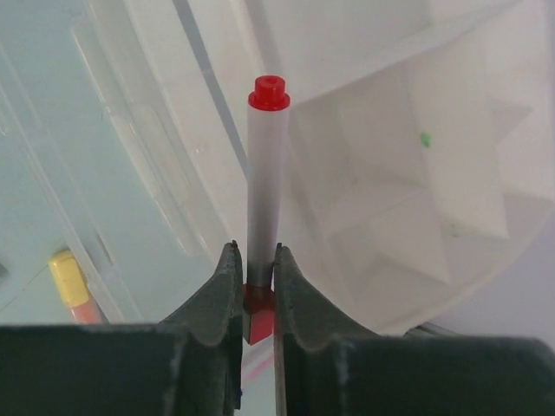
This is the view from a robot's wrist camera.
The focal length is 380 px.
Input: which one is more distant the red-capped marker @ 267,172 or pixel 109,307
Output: pixel 109,307
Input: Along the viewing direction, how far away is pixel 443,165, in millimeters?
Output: 229 mm
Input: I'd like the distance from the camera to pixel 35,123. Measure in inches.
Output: 11.3 in
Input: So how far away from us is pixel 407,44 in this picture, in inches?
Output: 7.8 in
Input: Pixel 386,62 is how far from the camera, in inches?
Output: 7.1 in
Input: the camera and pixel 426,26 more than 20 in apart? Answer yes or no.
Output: no
